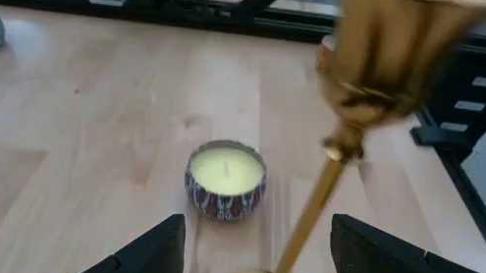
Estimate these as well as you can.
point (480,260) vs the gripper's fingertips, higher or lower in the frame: lower
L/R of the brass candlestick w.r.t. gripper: right
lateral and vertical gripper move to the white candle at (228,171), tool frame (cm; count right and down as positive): (-1, 3)
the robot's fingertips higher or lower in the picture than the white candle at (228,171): lower
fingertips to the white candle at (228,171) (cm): 13
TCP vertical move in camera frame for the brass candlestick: up
